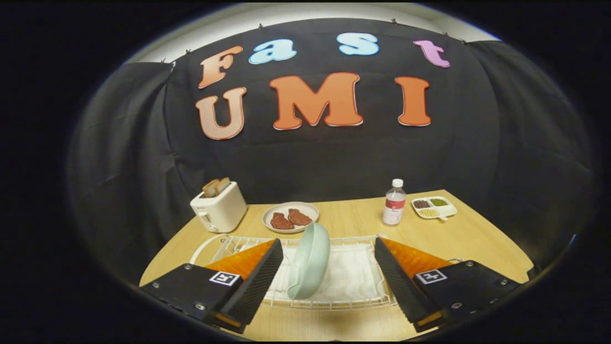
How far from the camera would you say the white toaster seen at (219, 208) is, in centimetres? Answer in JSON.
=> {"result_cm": 53.1}
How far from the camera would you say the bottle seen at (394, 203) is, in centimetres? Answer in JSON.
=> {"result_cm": 45.8}
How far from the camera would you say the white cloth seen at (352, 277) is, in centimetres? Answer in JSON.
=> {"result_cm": 32.9}
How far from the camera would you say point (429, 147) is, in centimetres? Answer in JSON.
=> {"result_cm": 63.2}
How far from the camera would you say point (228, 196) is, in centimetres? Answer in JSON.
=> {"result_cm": 58.7}
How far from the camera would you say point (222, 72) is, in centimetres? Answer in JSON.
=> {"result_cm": 66.4}
